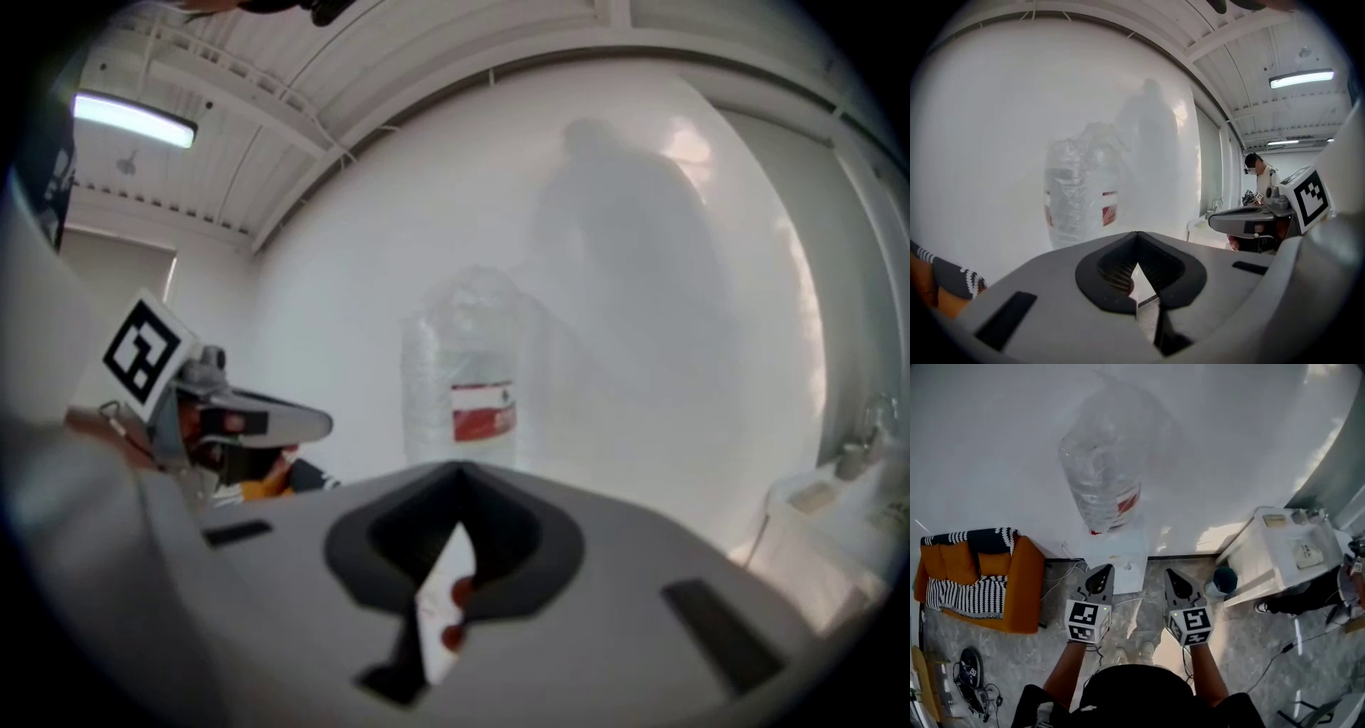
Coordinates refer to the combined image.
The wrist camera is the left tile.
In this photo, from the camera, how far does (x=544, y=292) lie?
1.777 feet

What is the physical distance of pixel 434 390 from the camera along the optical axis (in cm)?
37.9

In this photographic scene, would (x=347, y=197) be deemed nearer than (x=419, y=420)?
No

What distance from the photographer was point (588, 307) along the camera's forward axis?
1.602ft

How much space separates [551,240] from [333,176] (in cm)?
186.4

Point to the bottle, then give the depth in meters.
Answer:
[481,383], 0.378 meters

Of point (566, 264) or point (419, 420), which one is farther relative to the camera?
point (566, 264)

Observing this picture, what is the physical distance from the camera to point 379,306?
32.71 inches

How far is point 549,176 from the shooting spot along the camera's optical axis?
1.777ft

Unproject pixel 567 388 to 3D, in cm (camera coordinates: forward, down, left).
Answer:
(49.9, 7.6, -26.7)

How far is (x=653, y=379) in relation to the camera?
406mm

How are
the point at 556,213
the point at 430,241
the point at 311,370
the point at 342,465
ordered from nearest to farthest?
the point at 556,213 < the point at 430,241 < the point at 342,465 < the point at 311,370

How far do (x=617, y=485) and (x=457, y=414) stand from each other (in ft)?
1.506

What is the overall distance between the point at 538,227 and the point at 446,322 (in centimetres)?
43.6

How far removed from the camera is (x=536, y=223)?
1.831ft

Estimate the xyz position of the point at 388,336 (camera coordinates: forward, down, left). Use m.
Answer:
(0.788, -0.084, 0.275)

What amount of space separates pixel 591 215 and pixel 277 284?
2300 millimetres

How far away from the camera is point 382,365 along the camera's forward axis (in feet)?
2.615
